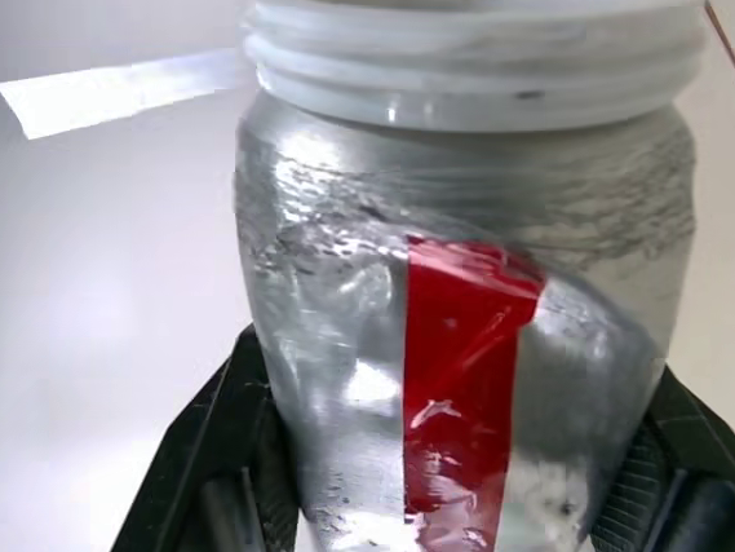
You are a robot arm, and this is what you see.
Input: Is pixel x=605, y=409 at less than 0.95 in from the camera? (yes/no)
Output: no
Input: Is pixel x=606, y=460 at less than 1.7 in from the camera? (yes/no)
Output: no
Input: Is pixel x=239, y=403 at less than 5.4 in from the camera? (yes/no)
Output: yes
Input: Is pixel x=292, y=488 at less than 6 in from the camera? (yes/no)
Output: yes
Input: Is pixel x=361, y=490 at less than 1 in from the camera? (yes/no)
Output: no
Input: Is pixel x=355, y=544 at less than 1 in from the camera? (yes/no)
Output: no
